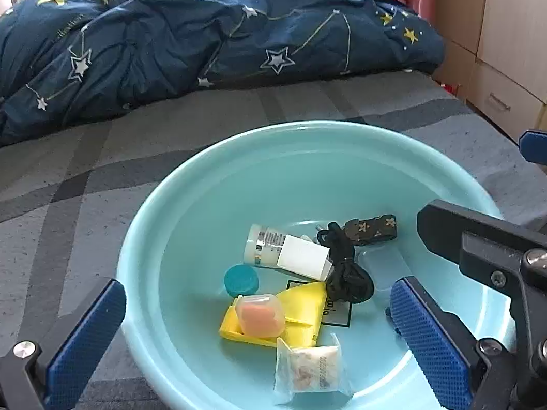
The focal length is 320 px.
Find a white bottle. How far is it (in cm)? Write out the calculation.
Position in the image: (268, 247)
Edge pixels: (246, 242), (331, 263)
Span in pixels = sqrt((331 - 246)^2 + (263 - 242)^2) = 88 px
Real span ≈ 7.5 cm
Depth = focal length * real span / span in pixels = 320 * 7.5 / 88 = 27.3 cm
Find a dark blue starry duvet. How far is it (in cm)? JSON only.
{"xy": [107, 42], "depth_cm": 44.0}
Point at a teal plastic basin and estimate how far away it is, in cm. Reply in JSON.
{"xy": [293, 177], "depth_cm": 30.0}
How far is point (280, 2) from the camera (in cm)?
49.5
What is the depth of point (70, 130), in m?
0.522
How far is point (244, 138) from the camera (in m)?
0.282
